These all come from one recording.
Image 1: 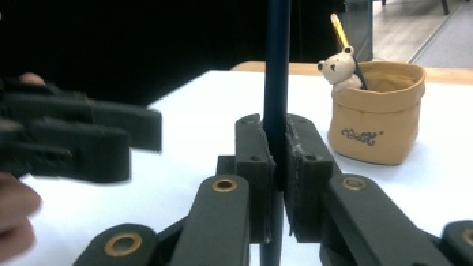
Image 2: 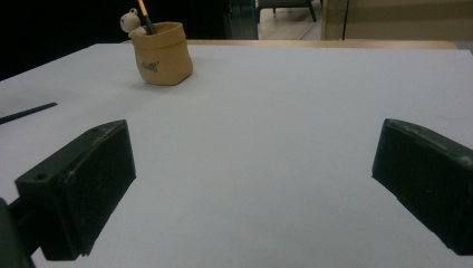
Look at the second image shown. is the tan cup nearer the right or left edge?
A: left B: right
A
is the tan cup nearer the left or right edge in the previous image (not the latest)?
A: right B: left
A
